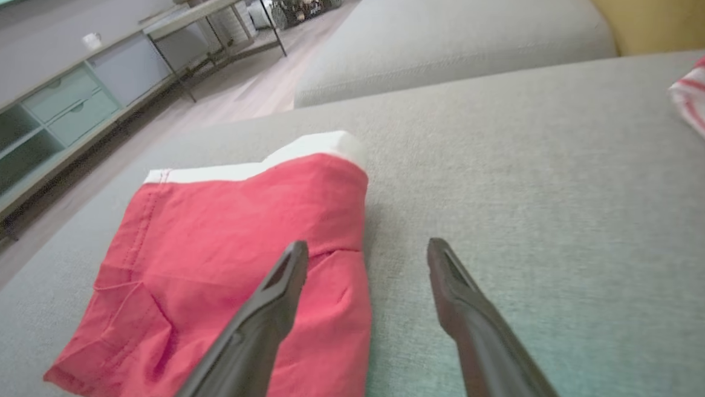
Prompt: At what distance from the camera does the surface at 169,105 appear? Answer in a sentence.
Response: Relative to the camera, the surface at 169,105 sits at a depth of 91.8 inches.

Prompt: Measure the straight-line distance from the surface at 169,105 to the surface at 589,298. Answer in a sentence.
Response: distance from the surface at 169,105 to the surface at 589,298 is roughly 108.6 inches

Prompt: What's the length of the vector from the surface at 411,67 to the surface at 150,265? Answer in a sentence.
Response: The surface at 411,67 and the surface at 150,265 sit about 18.8 inches from each other.

Prompt: Does the surface at 150,265 fall at a range of less than 3 inches from the camera?
Response: Nope

Prompt: Which of these is closer to the viewer: the surface at 411,67 or the surface at 589,298? Answer in a sentence.
Response: Between the surface at 589,298 and the surface at 411,67, the nearer to the camera turns out to be the surface at 589,298.

